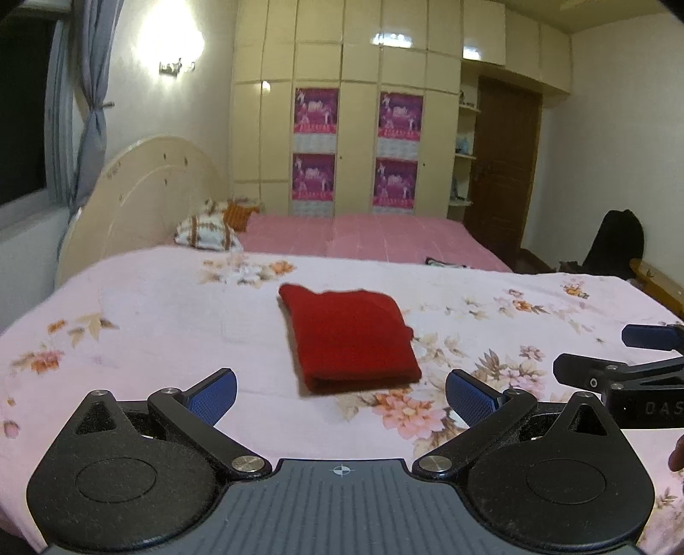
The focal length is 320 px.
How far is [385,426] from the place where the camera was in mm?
389

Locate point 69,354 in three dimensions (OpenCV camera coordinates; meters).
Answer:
(-0.495, 0.107, 0.419)

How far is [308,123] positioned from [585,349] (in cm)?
279.0

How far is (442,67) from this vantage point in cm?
228.6

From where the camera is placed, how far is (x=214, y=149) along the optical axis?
2365 millimetres

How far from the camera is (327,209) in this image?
299.9cm

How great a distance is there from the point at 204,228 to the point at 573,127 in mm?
3581

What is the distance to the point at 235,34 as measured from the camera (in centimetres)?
212.1

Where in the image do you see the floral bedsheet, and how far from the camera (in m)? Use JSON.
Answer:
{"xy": [150, 324], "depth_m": 0.542}

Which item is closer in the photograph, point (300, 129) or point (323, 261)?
point (323, 261)

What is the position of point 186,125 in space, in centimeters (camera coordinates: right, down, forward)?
(-108.6, -119.9, 182.3)

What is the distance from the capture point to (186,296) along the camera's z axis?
2.143 ft

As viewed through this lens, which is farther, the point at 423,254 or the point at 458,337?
the point at 423,254

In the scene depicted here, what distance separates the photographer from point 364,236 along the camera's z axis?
185.7 cm

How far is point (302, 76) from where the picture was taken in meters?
2.375

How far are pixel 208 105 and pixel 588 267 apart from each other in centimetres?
349.5

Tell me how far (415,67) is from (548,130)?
6.061 ft

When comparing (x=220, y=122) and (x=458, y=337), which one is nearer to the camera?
(x=458, y=337)
